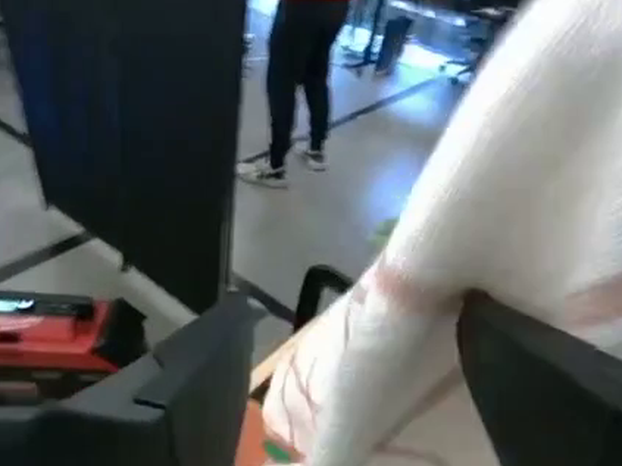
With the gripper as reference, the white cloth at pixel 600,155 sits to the right.
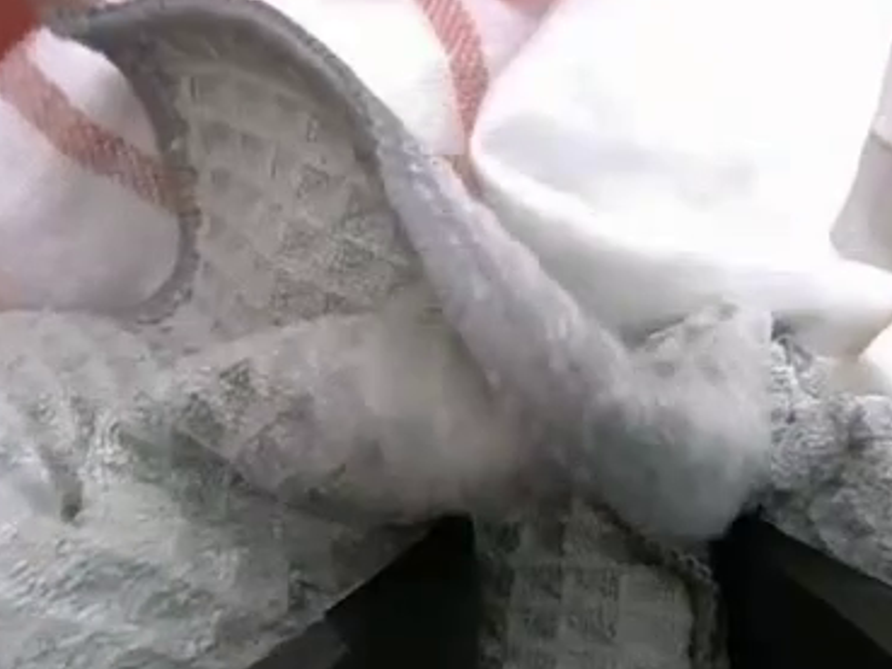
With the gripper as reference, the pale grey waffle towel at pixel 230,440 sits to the left.
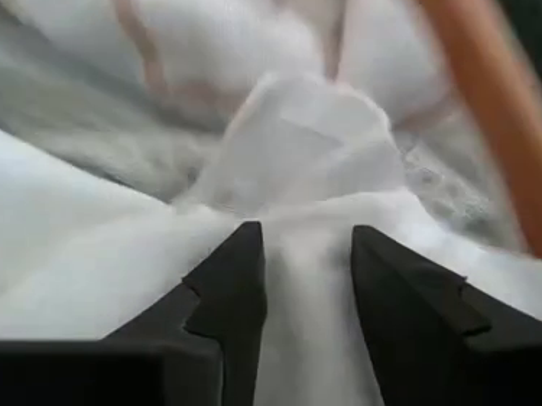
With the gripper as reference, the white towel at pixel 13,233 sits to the left.
